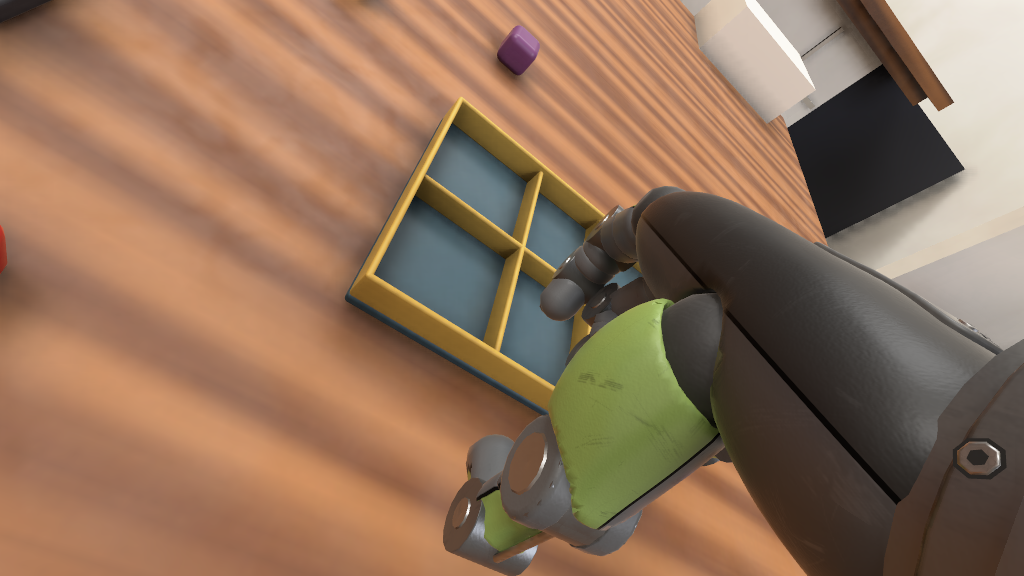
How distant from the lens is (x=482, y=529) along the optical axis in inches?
4.61

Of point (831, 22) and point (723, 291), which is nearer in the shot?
point (723, 291)

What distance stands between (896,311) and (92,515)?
18.9cm

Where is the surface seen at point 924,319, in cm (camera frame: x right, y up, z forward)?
(5.6, -0.4, 6.8)

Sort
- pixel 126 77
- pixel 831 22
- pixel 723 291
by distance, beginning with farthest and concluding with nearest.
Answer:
1. pixel 831 22
2. pixel 126 77
3. pixel 723 291

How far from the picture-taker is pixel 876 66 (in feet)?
3.915

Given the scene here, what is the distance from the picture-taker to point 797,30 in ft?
3.835

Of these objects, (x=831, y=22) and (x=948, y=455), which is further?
(x=831, y=22)

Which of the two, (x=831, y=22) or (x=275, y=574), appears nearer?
(x=275, y=574)

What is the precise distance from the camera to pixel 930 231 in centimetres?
142.6

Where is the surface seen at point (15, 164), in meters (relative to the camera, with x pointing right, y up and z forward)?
(-0.160, 0.040, 0.162)

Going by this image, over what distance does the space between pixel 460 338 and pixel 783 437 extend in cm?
16.4

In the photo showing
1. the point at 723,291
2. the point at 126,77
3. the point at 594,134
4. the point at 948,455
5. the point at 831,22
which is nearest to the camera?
the point at 948,455

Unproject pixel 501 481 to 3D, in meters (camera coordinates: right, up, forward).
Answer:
(-0.002, -0.043, 0.111)

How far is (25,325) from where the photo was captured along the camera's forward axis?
0.479 ft

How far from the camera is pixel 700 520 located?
0.297m

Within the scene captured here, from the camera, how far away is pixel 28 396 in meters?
0.140

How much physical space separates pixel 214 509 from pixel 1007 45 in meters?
2.288

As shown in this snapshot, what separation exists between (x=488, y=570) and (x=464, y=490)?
9.3cm

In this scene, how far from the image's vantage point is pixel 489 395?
0.790 feet

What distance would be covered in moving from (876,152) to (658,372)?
1.720 metres

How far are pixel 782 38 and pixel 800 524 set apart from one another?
1082 millimetres

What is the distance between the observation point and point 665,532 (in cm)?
27.4
